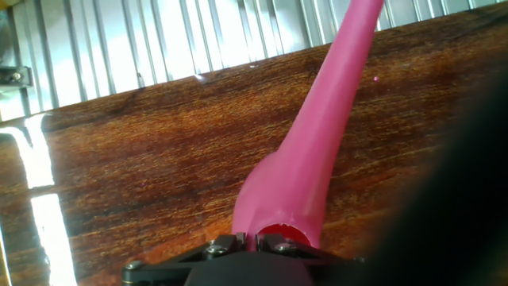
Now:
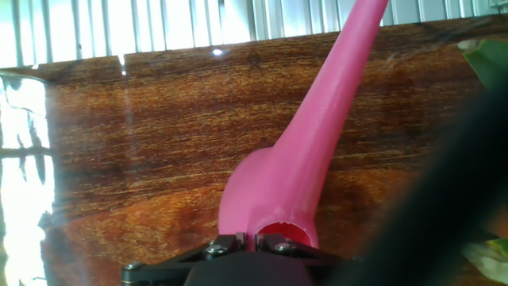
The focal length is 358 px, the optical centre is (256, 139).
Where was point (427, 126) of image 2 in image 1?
[493, 111]
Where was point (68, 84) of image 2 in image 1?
[134, 113]
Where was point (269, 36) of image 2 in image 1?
[323, 41]
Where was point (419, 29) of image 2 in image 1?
[472, 16]
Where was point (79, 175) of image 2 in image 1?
[155, 201]
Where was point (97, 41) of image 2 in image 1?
[156, 67]
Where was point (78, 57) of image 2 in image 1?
[140, 85]
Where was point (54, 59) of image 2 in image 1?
[117, 91]
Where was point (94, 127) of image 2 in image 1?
[164, 152]
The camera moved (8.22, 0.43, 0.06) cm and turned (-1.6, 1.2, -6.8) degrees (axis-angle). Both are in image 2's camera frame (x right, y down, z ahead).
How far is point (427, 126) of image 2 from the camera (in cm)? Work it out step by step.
Same point in image 1: (493, 111)
Lens distortion: small
Corrected for the turn = (493, 111) rotated by (1.6, -1.2, 6.8) degrees = (485, 129)
Parallax in x = 485 - 427 = 58 px
Pixels from centre = 485 - 256 = 229 px
Depth = (focal length * move right - pixels from centre * move ahead) / parallax = (358 * 8.22 - 229 * 0.06) / 58 = (2942.76 - 13.74) / 58 = 2929.02 / 58 = 50.5 cm
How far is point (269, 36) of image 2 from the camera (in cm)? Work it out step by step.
Same point in image 1: (323, 41)
Lens distortion: small
Corrected for the turn = (323, 41) rotated by (1.6, -1.2, 6.8) degrees = (328, 39)
Parallax in x = 328 - 269 = 59 px
Pixels from centre = 328 - 256 = 72 px
Depth = (focal length * move right - pixels from centre * move ahead) / parallax = (358 * 8.22 - 72 * 0.06) / 59 = (2942.76 - 4.32) / 59 = 2938.44 / 59 = 49.8 cm
